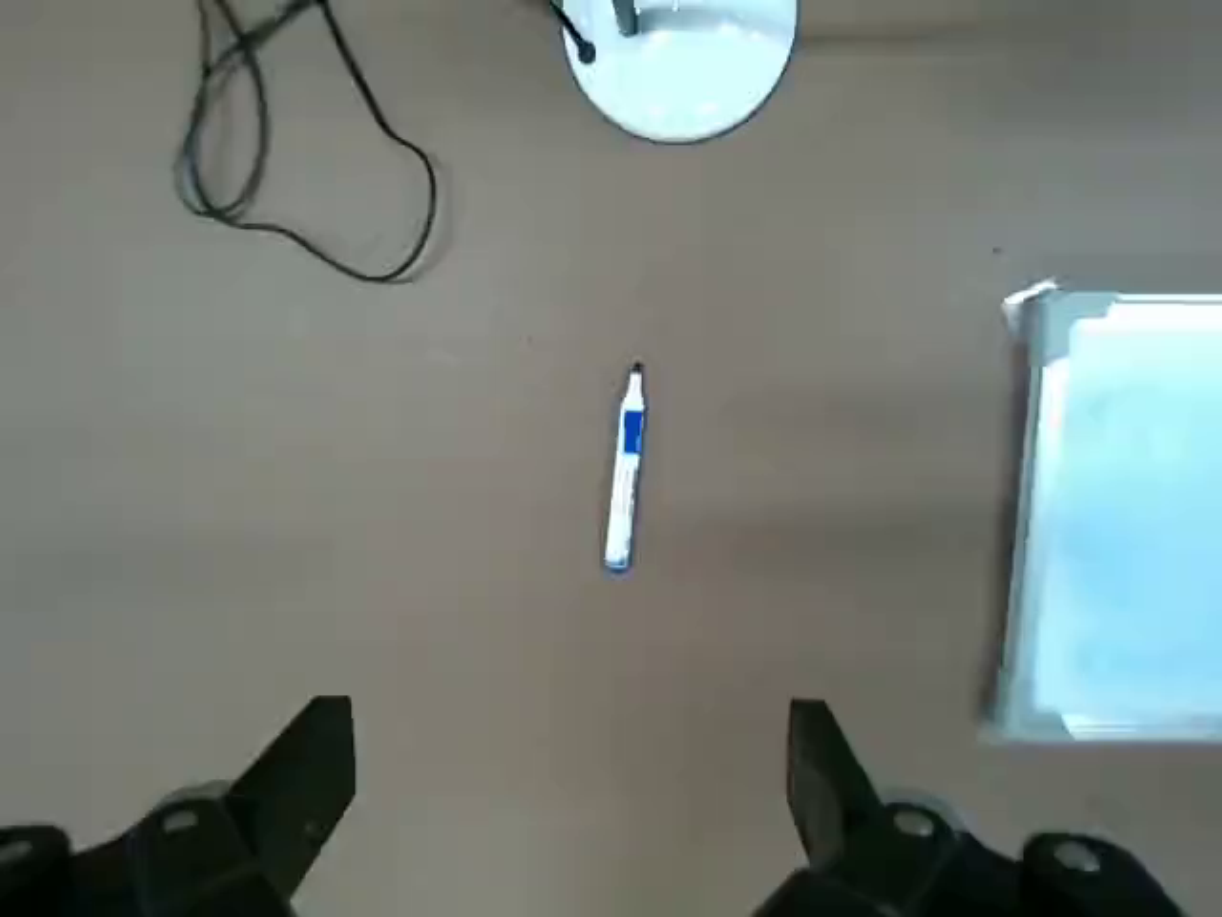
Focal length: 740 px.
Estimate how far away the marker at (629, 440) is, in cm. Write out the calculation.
Physical size ≈ 13.7 cm
Edges: (616, 570), (637, 362)
Size in pixels = √((637 - 616)² + (570 - 362)²) = 209 px
Distance from the camera = focal length · physical size / size in pixels = 740 · 13.7 / 209 = 48.5 cm
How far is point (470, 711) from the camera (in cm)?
51.2
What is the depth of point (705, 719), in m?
0.509
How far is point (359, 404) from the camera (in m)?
0.483
